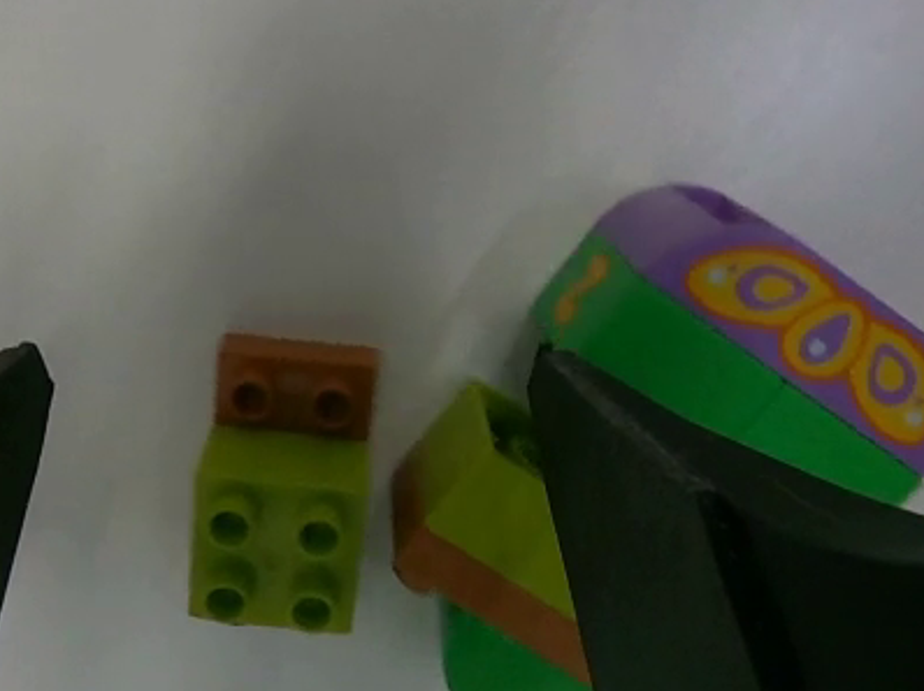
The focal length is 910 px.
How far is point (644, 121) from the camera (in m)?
0.167
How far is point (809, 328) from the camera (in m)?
0.141
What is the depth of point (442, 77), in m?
0.167
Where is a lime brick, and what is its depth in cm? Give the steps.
Pixel: (279, 497)
Edge pixels: (267, 624), (287, 435)
Span in pixels = √((287 − 267)² + (624 − 435)²) = 190 px
True span ≈ 3.5 cm
Depth = focal length × true span ÷ span in pixels = 910 × 3.5 ÷ 190 = 16.8 cm
